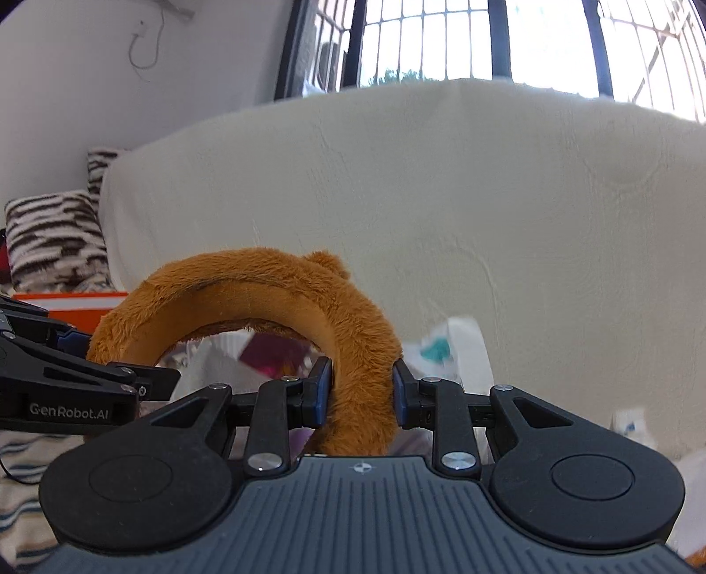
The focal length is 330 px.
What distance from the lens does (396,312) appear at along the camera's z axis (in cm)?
38.8

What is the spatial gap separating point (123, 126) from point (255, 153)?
1.46 metres

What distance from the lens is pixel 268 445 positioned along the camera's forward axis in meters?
0.06

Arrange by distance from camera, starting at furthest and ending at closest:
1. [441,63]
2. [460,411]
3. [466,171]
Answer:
[441,63]
[466,171]
[460,411]

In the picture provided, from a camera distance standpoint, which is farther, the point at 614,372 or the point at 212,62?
the point at 212,62

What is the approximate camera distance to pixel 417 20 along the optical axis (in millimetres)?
1015

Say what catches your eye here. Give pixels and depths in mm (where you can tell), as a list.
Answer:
- headband (348, 353): 131 mm
- striped cushion (53, 238)

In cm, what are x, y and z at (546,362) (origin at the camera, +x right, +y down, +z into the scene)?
(18.8, 6.9, 29.7)

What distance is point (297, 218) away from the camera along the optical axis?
0.47 meters

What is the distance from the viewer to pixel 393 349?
133 millimetres

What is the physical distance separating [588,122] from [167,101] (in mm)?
1817

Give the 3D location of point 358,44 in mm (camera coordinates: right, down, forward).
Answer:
(-16, -885, 929)

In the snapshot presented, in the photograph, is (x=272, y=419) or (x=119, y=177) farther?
(x=119, y=177)

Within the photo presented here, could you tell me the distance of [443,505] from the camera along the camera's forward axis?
4.7 centimetres

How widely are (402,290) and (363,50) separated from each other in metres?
1.02

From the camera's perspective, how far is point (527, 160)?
0.32 meters

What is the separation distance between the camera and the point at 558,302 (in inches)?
11.64

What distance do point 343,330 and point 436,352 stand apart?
133 mm
